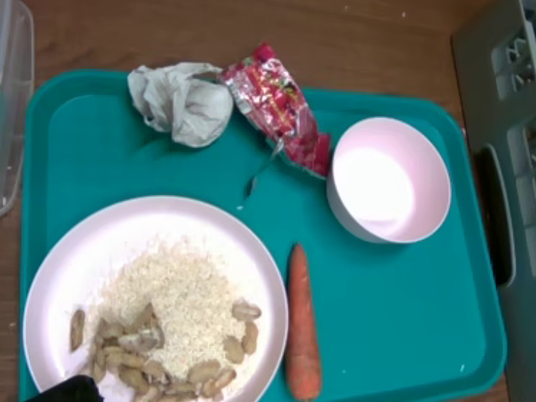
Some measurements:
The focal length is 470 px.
Compared with panning left, does panning the camera right carry more or less chance of the teal tray at (412, 336) blocking the middle of the view?
[a] less
[b] more

b

Scanning the picture right to left like Arabic text, which would you reach first, the white tissue at (182, 104) or the orange-brown stick at (303, 358)?
[a] the orange-brown stick
[b] the white tissue

a

Suppose the camera faces due south. Is the orange-brown stick at (303, 358) on the west or east side of the white tissue at (182, 104)?
[a] west
[b] east

a

Pulling the white plate at (102, 243) to centre it in the picture: is the leading edge its left or right side?
[a] left
[b] right

b

